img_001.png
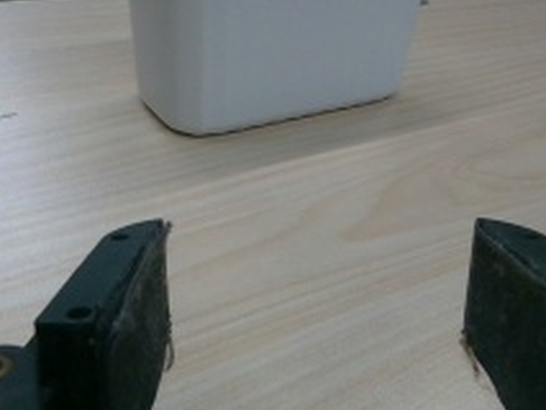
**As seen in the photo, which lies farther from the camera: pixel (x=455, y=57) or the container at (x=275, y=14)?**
pixel (x=455, y=57)

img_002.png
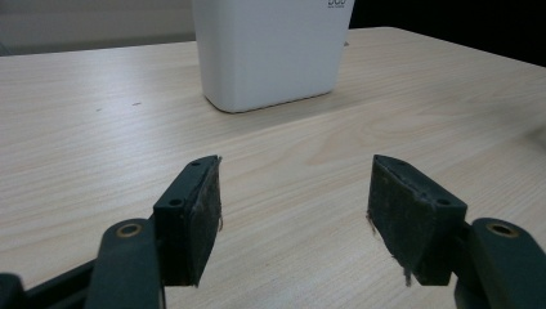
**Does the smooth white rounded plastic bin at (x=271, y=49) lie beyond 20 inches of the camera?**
no

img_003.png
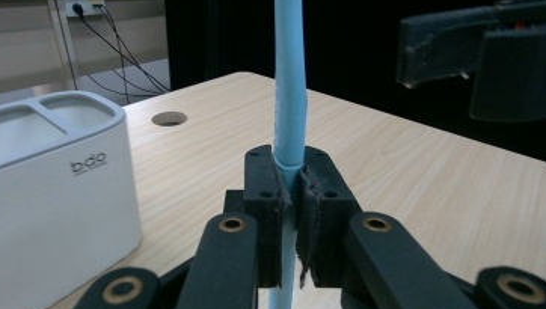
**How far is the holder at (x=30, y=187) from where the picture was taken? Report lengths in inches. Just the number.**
6.4

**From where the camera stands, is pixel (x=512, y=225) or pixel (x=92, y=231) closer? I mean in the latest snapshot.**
pixel (x=92, y=231)

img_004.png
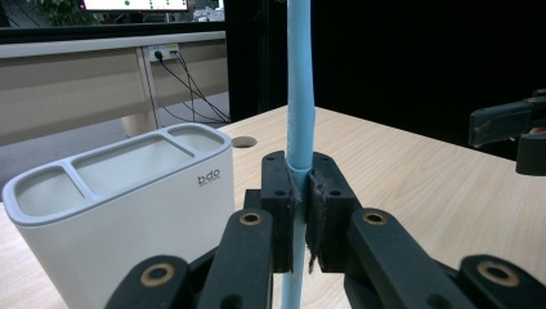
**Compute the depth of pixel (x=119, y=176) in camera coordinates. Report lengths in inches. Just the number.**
9.3

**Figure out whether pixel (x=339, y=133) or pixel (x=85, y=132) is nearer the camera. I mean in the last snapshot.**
pixel (x=339, y=133)

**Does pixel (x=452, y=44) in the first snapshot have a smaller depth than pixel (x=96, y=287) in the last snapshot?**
no

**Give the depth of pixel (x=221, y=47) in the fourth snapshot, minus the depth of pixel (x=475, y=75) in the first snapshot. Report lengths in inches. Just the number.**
53.7

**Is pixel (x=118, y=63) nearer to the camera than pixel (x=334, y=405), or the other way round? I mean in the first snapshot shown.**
pixel (x=334, y=405)

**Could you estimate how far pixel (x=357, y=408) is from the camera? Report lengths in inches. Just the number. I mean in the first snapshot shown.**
5.8

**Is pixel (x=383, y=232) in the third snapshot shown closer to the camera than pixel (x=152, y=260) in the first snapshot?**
yes

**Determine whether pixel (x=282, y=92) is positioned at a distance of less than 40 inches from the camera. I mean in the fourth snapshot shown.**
no

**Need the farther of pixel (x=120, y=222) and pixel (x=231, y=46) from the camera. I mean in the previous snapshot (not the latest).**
pixel (x=231, y=46)

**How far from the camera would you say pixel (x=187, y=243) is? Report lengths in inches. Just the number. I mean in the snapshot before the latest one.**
10.3

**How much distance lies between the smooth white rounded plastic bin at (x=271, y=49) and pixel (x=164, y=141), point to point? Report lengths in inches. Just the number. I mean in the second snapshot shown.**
4.6

